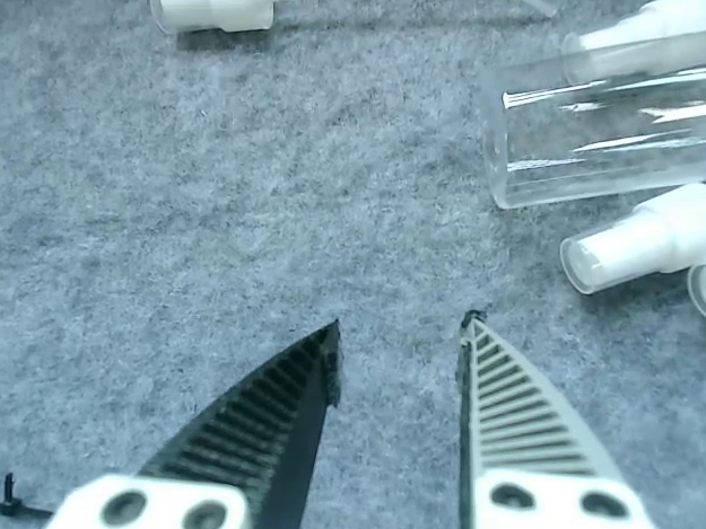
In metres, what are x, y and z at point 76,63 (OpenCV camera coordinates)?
(-0.118, -0.086, 0.218)

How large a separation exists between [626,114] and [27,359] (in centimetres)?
23.1

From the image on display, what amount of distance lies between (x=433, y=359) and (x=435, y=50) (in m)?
0.113

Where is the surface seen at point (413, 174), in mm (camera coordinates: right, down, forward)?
(22, -32, 182)

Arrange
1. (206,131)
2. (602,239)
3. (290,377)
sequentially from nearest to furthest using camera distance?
(290,377), (602,239), (206,131)

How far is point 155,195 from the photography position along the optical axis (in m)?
0.197

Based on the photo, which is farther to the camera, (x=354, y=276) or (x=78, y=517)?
(x=354, y=276)

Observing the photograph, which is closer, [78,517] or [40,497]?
[78,517]

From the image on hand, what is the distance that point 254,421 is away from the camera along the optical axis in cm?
9.5

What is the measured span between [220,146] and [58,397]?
0.361ft

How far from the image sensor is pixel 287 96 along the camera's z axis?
197 millimetres

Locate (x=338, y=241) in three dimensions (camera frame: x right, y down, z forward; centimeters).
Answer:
(-0.5, -0.8, 18.1)

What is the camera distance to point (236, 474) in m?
0.082

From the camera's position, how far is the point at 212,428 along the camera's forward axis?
0.092 m

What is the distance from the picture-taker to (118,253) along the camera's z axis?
195mm

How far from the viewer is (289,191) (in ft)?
0.618

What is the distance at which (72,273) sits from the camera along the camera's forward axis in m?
0.196

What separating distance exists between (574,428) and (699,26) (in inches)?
5.40

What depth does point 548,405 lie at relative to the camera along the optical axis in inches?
3.82

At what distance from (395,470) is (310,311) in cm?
5.9

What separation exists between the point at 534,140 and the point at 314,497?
14.0 centimetres

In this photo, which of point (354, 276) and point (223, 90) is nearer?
point (354, 276)

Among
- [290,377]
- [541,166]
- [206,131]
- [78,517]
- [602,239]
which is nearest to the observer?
[78,517]
